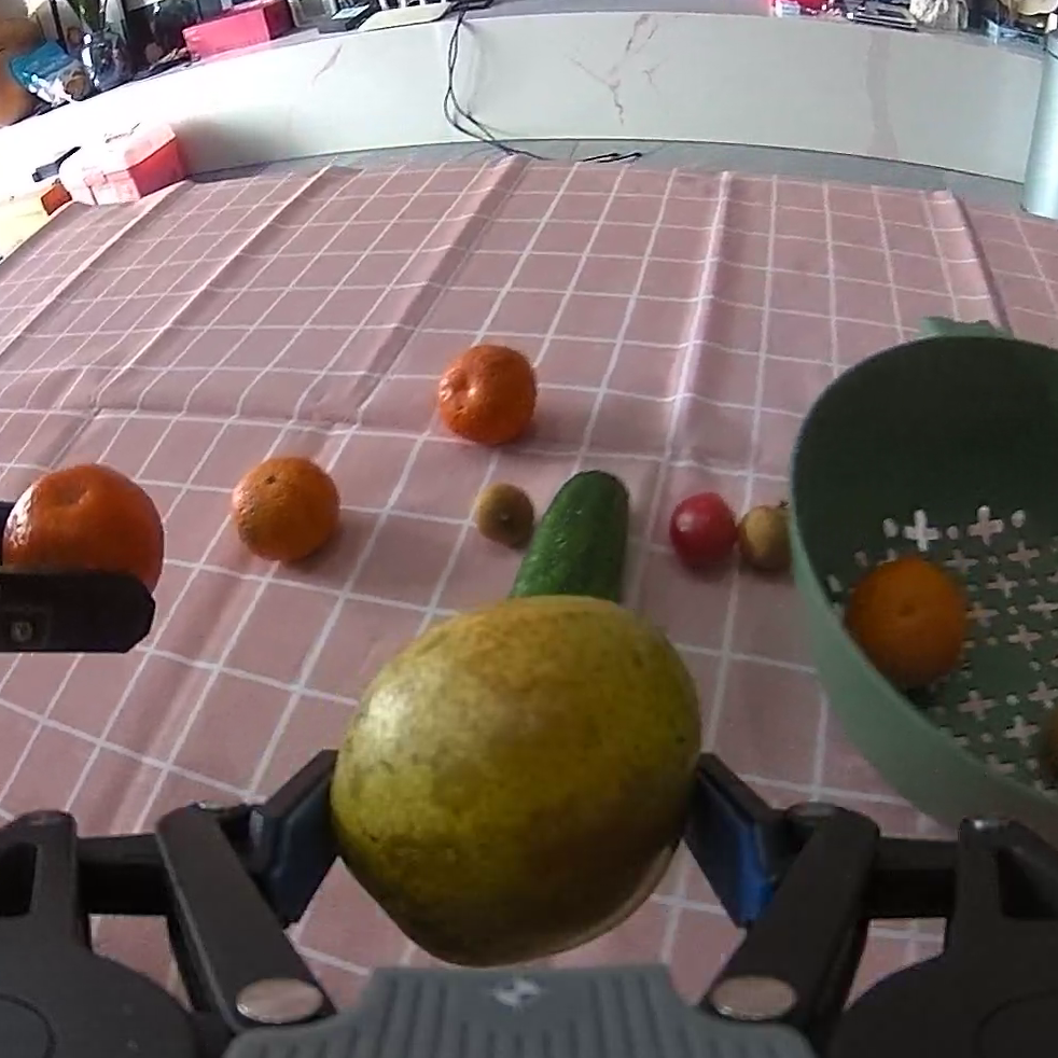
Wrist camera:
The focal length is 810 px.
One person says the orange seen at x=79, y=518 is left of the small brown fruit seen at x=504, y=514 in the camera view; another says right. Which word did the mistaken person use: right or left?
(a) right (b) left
(a)
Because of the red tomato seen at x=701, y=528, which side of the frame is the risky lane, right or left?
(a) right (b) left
(a)
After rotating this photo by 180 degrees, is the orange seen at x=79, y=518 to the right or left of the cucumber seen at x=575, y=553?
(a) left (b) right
(b)
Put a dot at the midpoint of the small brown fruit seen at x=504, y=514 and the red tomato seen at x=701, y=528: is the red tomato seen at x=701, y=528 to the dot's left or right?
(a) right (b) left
(a)
